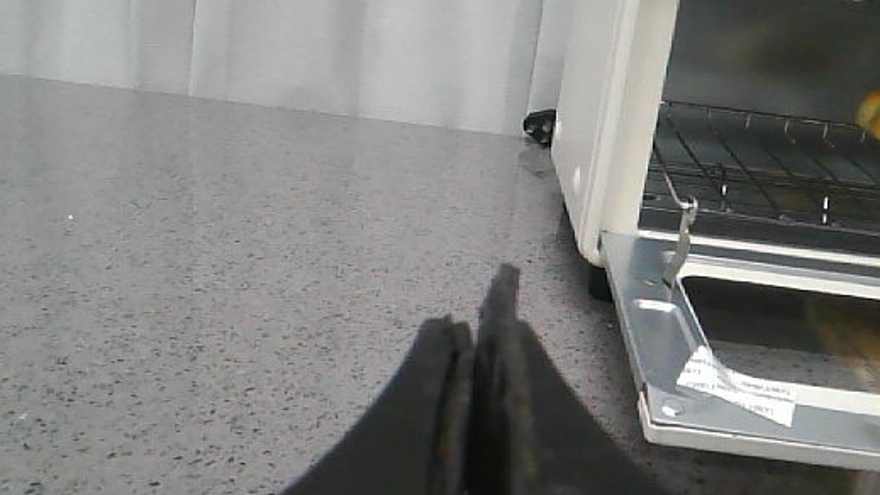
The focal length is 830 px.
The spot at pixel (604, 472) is 125 mm above the table.
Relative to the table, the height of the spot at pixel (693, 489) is 0 mm.
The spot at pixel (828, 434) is 34 mm above the table.
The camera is 171 mm above the table.
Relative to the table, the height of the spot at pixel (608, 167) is 75 mm.
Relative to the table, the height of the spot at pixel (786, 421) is 35 mm.
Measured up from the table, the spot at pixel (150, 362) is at 0 mm.
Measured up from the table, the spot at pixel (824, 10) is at 152 mm.
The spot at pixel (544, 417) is 124 mm above the table.
